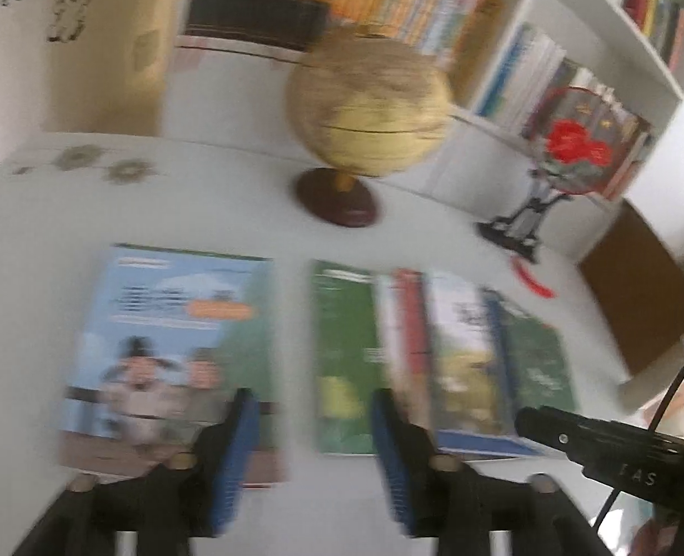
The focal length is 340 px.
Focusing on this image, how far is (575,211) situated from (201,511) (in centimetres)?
86.4

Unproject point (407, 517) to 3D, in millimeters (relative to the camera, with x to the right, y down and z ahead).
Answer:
(16, 51, 60)

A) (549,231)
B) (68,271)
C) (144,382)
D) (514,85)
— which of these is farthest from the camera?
(549,231)

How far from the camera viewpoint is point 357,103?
0.327 metres

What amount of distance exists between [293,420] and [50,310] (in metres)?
0.259

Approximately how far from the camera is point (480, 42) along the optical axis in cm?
44.9

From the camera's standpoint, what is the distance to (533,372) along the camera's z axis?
15.19 inches

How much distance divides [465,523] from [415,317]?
33.1 cm

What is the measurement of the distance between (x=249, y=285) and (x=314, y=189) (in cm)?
22.3

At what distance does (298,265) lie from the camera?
39.2 centimetres

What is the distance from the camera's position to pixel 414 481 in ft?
0.212

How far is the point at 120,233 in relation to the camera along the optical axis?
0.334m

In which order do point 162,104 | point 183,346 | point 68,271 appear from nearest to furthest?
point 183,346
point 68,271
point 162,104

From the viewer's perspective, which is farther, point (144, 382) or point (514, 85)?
point (514, 85)

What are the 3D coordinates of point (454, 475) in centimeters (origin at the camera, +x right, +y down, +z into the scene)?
(2.6, 4.3, 6.4)

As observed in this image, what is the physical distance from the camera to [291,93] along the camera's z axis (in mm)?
387

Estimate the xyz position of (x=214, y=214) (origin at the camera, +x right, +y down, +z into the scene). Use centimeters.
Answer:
(-15.8, -8.2, 40.5)

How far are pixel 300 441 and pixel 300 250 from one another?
9.01 inches

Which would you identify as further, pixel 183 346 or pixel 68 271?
pixel 68 271

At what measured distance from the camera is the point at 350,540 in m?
0.206

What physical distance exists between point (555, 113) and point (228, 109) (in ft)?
1.762

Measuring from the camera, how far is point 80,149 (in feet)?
1.376

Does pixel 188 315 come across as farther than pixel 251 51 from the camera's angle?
No
